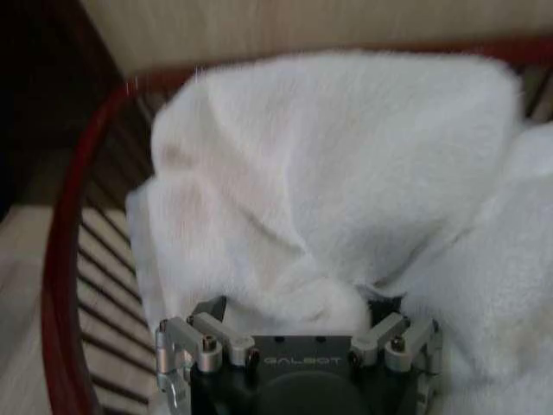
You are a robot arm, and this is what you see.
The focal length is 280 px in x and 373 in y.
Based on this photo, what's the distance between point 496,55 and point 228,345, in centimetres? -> roughly 22.1 cm
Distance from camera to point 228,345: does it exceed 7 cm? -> yes
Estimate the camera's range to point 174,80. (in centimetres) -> roughly 24.7 cm
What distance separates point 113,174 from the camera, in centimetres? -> roughly 25.9 cm
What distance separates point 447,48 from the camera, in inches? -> roughly 7.8 in
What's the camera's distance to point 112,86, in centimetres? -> roughly 26.9 cm
